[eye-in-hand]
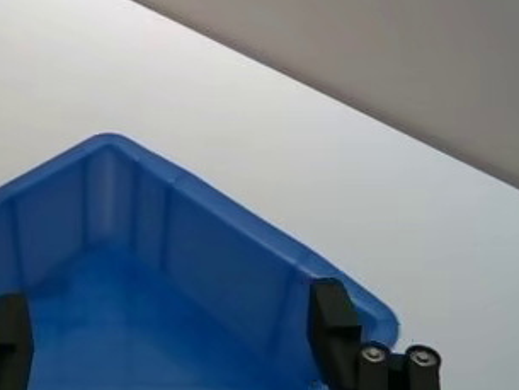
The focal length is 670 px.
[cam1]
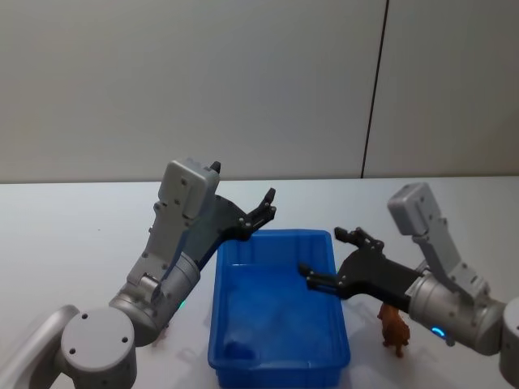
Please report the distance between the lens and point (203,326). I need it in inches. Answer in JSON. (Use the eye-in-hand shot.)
{"answer_in": 13.9}
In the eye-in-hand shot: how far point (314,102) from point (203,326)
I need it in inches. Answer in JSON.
{"answer_in": 9.3}
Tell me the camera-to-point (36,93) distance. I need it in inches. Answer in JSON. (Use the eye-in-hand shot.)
{"answer_in": 19.4}
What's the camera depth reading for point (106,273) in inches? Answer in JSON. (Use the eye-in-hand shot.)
{"answer_in": 14.4}
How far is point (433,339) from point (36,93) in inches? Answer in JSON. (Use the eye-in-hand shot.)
{"answer_in": 12.7}
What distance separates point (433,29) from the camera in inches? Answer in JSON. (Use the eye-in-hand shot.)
{"answer_in": 18.9}
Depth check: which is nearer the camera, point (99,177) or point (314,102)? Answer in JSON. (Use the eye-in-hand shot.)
{"answer": "point (99,177)"}
